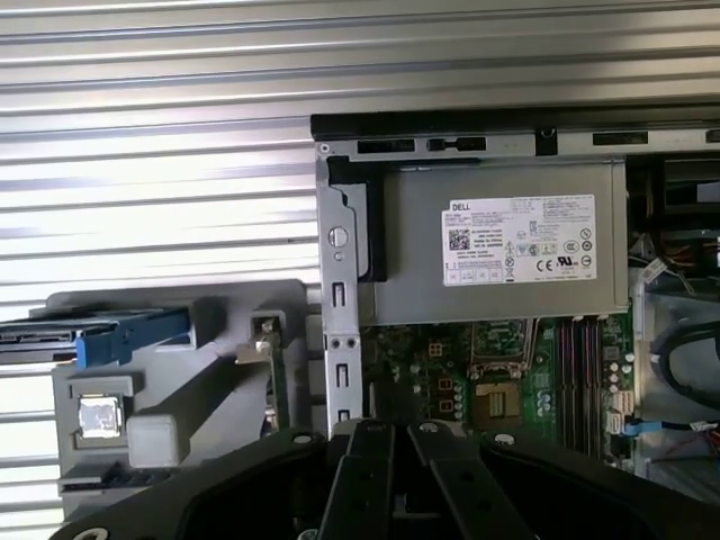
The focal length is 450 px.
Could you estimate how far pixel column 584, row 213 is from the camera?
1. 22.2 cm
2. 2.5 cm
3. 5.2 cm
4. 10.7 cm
1.
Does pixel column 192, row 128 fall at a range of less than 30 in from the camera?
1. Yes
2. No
1.
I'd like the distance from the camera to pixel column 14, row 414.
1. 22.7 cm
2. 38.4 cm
2.
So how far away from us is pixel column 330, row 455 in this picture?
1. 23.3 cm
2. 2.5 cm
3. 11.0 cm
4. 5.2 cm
3.
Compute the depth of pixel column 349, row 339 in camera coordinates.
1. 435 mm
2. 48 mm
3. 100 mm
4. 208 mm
4.
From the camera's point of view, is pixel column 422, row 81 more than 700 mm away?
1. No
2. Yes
1.
